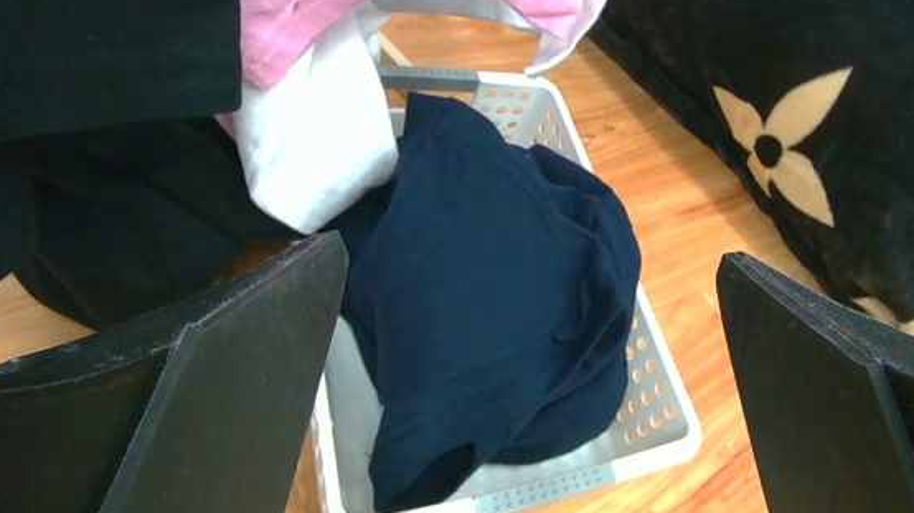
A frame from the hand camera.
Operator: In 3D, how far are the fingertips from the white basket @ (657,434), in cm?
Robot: around 28.8 centimetres
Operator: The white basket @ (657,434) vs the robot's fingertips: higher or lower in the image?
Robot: lower
